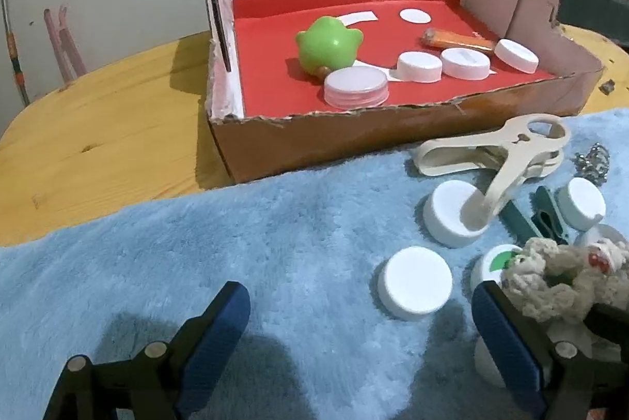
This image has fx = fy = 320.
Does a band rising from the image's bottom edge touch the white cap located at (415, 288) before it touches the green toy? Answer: yes
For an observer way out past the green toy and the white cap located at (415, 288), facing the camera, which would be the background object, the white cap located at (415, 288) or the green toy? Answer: the white cap
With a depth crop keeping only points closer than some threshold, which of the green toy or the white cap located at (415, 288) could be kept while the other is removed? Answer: the white cap
